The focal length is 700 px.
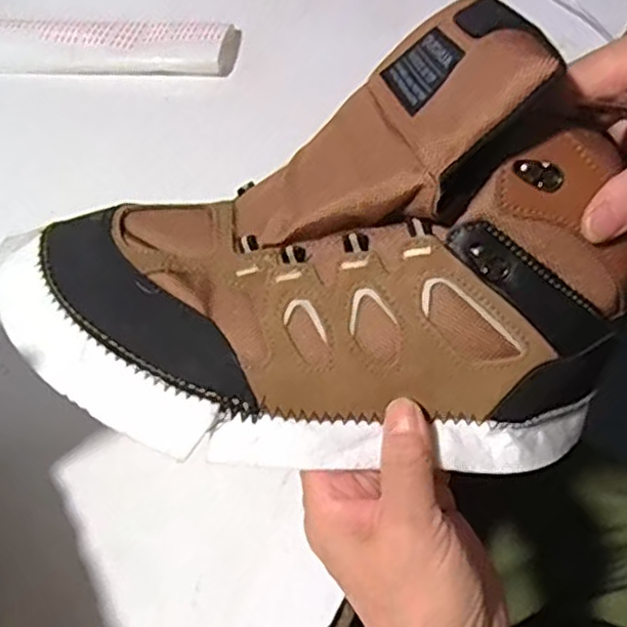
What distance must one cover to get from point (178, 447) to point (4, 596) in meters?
0.159

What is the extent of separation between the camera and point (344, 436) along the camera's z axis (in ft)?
0.937

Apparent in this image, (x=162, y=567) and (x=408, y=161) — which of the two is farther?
(x=162, y=567)

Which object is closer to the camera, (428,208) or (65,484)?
(428,208)

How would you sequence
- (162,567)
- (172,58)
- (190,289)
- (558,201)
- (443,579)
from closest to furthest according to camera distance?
(443,579), (558,201), (190,289), (162,567), (172,58)

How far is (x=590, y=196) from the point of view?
27.1 cm

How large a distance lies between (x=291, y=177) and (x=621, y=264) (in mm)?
141

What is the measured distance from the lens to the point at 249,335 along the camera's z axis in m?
0.289

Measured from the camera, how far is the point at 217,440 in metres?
0.280

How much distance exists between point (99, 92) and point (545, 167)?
1.179 ft

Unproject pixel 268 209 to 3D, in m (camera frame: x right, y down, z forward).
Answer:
(-0.019, -0.044, 0.298)

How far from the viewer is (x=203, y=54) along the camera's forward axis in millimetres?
503

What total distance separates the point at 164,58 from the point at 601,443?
0.931 metres

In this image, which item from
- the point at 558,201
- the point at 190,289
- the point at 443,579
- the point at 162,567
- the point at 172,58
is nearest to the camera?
the point at 443,579

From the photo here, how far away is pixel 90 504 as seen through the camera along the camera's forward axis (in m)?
0.365

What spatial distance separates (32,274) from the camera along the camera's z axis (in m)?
0.307

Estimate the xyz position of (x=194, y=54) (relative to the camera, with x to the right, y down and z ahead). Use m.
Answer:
(-0.086, -0.187, 0.505)

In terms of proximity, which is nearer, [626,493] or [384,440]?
[384,440]

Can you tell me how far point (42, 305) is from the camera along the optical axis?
0.981 feet

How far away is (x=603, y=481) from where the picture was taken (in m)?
0.517

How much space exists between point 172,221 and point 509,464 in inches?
7.10

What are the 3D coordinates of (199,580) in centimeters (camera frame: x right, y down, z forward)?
(-5.7, 13.3, 34.5)

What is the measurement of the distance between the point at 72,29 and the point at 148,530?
379mm
